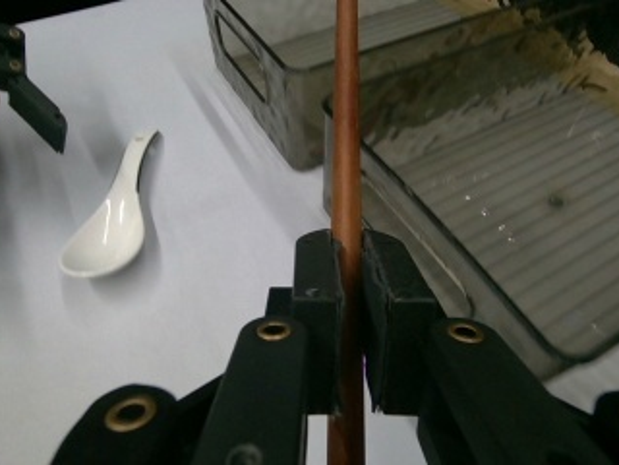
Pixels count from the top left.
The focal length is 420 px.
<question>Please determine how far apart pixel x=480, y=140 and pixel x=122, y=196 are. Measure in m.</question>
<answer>0.242</answer>
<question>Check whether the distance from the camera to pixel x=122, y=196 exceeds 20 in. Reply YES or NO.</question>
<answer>NO</answer>
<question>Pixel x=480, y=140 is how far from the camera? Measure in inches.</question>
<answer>11.7</answer>
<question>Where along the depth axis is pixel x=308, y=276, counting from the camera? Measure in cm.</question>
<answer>8.1</answer>
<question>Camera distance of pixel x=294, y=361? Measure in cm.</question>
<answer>6.1</answer>
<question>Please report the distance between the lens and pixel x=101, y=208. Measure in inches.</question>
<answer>9.9</answer>
